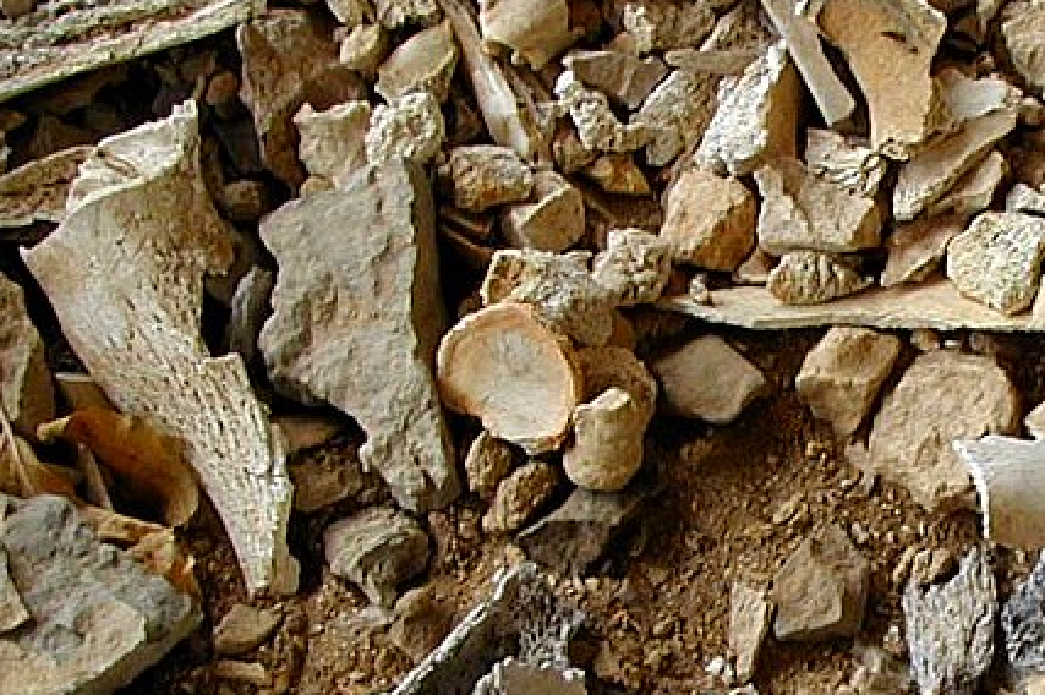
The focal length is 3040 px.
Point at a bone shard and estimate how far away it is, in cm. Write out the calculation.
Position in the image: (157, 329)
Edge pixels: (99, 148), (270, 588)
Span in pixels = √((270 − 99)² + (588 − 148)²) = 472 px
Actual span ≈ 8.8 cm
Distance from the camera = focal length × actual span ÷ span in pixels = 3040 × 8.8 ÷ 472 = 56.7 cm
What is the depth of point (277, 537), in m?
0.560
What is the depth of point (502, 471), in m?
0.566
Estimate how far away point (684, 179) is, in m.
0.584
